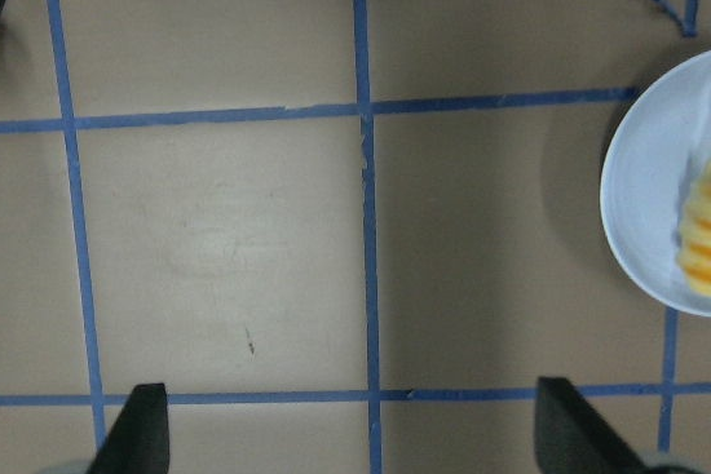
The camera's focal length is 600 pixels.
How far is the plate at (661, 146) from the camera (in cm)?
44.9
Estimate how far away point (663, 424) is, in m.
0.495
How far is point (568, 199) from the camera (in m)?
0.470
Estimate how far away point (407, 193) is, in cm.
47.6
